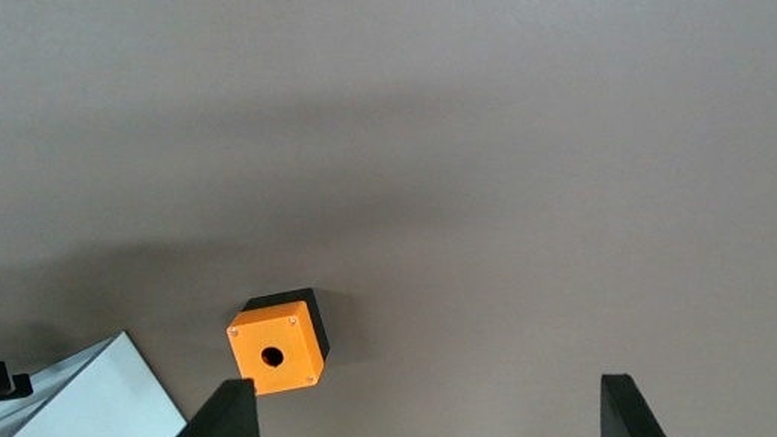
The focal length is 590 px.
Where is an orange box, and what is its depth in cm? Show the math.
Pixel: (277, 334)
Opposite edges: (269, 295), (288, 388)
Apparent size = sqrt((288 - 269)**2 + (388 - 295)**2) = 95 px
Physical size ~ 9.7 cm
Depth = focal length * physical size / apparent size = 590 * 9.7 / 95 = 60.2 cm
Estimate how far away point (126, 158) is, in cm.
58.2
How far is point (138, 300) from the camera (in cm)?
61.9
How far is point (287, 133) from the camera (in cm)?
57.9
